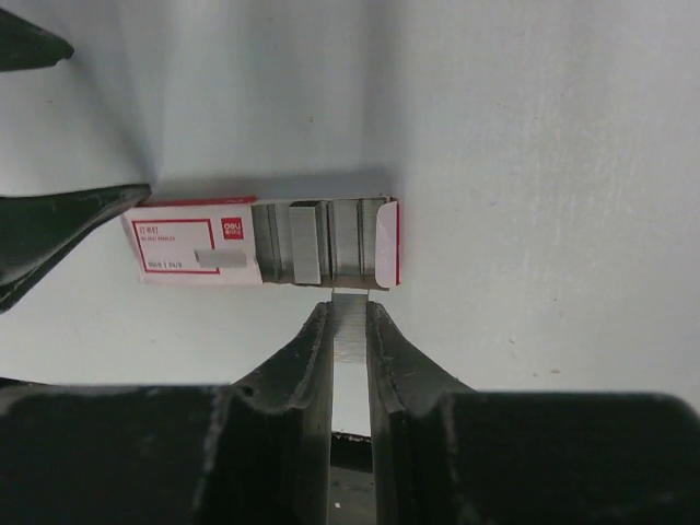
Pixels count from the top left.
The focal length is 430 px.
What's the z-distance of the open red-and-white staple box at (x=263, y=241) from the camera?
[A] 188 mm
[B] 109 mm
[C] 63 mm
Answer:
A
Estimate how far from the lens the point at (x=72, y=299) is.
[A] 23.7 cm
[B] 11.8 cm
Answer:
A
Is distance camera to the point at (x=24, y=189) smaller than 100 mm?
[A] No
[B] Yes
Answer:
A
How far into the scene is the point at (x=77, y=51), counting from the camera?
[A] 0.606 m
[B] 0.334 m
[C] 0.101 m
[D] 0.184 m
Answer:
D
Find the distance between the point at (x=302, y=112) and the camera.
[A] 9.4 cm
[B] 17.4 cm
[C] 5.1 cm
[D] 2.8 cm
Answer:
B
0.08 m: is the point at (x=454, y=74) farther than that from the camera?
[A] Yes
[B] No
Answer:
A
